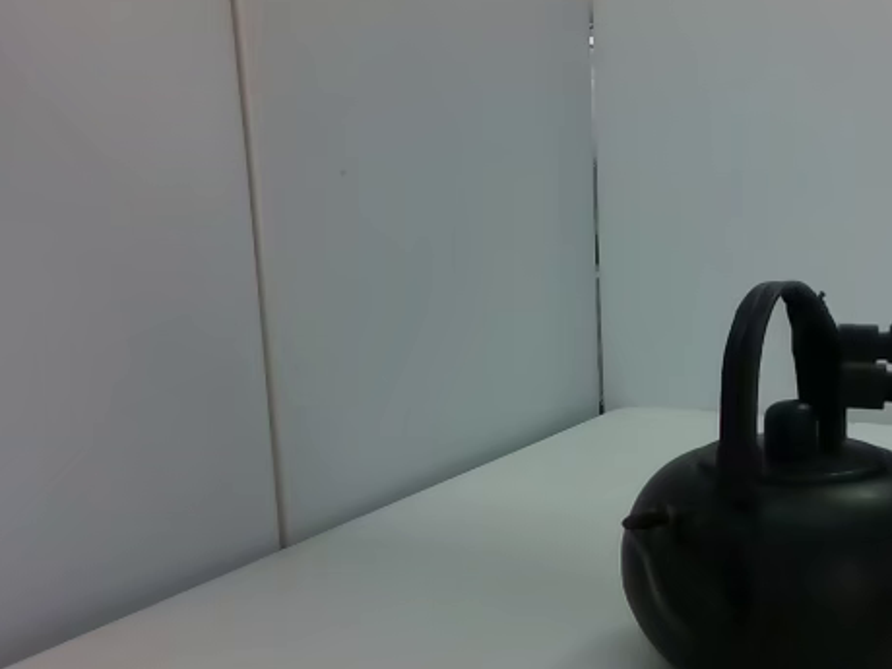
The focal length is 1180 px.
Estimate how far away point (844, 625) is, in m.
0.419
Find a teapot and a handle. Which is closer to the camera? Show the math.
Teapot: at (799, 559), depth ≈ 42.1 cm
Handle: at (817, 338), depth ≈ 48.4 cm
Comparison: 42.1 < 48.4
Answer: teapot
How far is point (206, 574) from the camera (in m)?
0.640
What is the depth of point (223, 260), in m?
0.628
